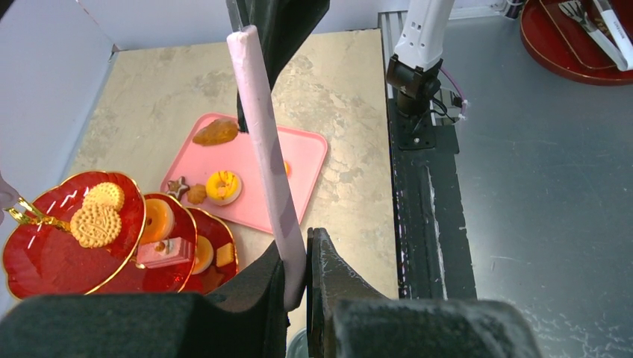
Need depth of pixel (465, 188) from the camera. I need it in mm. 571 mm
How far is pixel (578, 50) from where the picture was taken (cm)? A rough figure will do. 64 cm
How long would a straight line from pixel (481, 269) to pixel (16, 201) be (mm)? 589 mm
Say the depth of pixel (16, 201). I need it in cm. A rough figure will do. 29 cm
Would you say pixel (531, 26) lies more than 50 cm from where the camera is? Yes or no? yes
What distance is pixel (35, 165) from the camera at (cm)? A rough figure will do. 67 cm
